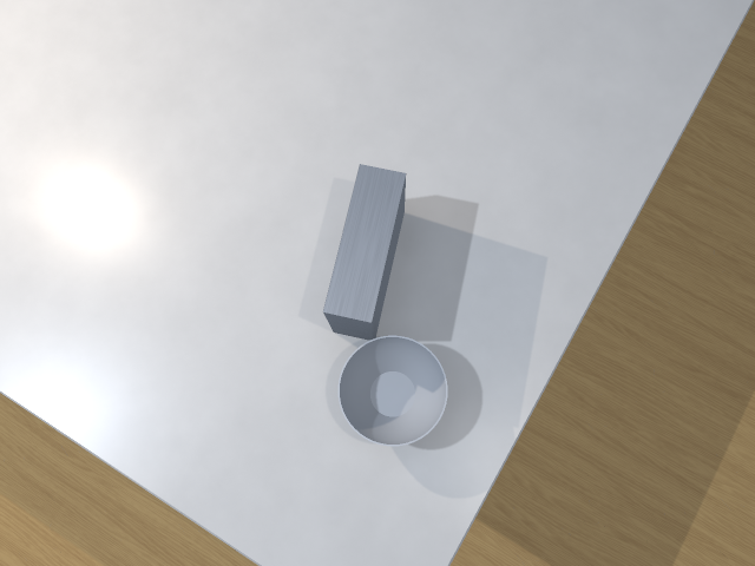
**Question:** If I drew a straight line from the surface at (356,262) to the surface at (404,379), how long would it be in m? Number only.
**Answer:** 0.137

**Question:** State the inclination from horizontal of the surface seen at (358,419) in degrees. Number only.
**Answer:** 63

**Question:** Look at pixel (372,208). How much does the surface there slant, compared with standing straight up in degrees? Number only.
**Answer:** 90

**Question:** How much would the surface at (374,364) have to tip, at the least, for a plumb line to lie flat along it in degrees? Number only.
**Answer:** 36

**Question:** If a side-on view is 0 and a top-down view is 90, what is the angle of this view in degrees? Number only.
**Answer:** 76

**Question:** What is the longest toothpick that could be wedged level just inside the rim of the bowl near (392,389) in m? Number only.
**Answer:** 0.094

